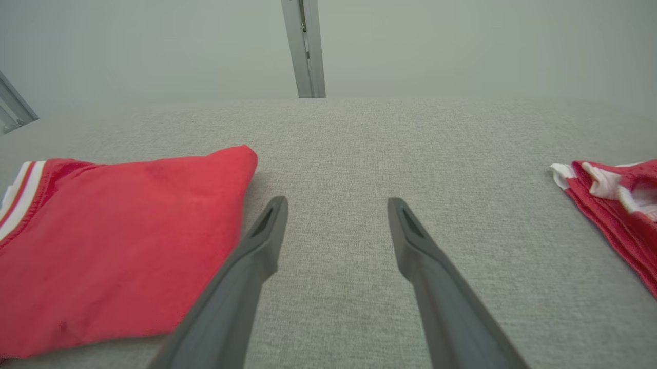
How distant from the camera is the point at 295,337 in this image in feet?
0.446

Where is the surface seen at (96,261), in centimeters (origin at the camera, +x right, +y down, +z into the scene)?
(-13.9, 4.7, 14.7)

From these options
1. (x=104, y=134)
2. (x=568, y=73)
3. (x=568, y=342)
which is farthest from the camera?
(x=568, y=73)

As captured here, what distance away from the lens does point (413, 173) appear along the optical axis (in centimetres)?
22.0

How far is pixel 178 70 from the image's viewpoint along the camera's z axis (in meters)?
0.671

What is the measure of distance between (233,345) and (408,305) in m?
0.110

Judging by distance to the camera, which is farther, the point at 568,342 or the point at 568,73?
the point at 568,73

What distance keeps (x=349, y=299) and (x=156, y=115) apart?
1.288 ft

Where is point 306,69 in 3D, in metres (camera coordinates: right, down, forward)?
(-0.053, -0.284, 0.633)

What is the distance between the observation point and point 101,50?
65.6 cm

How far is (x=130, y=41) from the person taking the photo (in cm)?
63.3

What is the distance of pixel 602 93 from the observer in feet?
1.778

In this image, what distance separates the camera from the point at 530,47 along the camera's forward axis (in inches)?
20.43

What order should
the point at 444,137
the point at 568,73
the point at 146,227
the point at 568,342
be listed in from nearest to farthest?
the point at 568,342
the point at 146,227
the point at 444,137
the point at 568,73

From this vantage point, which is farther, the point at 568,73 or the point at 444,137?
the point at 568,73

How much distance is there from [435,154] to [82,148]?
0.430m

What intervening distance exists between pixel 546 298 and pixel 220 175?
0.222 metres

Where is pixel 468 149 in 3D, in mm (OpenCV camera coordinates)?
(135, -32, 241)

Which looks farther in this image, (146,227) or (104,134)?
(104,134)

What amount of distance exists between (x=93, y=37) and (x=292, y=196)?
2.695 feet

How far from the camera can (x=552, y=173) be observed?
208 millimetres

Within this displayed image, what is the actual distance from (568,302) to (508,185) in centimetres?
9.3

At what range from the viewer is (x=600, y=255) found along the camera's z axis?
153mm
